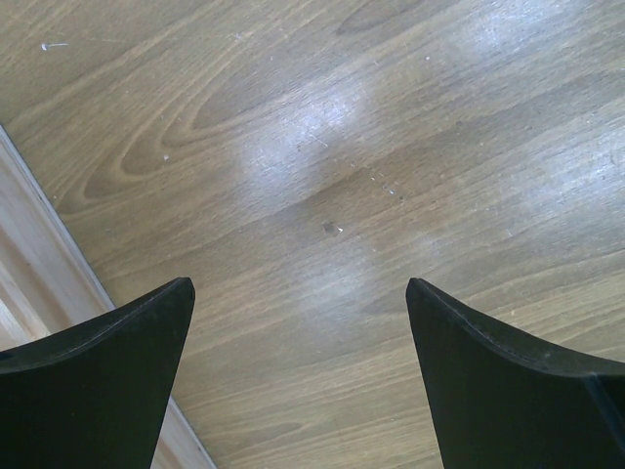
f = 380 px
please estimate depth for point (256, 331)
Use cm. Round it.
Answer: 26
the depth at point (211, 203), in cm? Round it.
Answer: 23
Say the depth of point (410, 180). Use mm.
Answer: 208
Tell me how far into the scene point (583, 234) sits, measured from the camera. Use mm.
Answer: 200
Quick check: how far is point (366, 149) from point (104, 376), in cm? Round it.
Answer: 16
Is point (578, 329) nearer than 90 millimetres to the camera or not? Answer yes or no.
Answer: no
